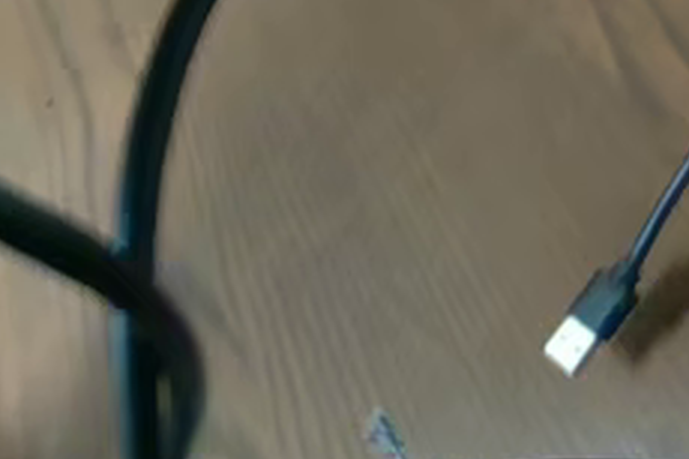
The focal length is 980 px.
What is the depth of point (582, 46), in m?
0.348
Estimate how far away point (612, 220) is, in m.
0.313
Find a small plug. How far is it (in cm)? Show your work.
Pixel: (600, 310)
Opposite edges: (560, 364), (630, 270)
Size in pixels = sqrt((630 - 560)^2 + (364 - 270)^2) = 117 px
Real size: about 3.5 cm
Distance = focal length * real size / size in pixels = 980 * 3.5 / 117 = 29.3 cm
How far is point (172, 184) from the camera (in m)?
0.500
